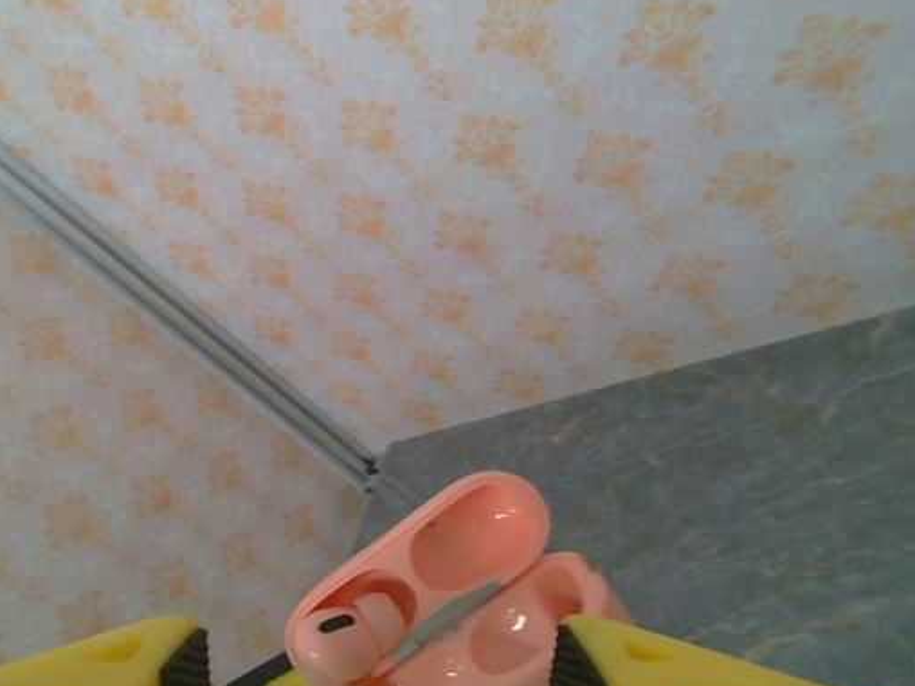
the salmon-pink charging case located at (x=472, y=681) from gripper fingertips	48 millimetres
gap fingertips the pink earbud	49 millimetres
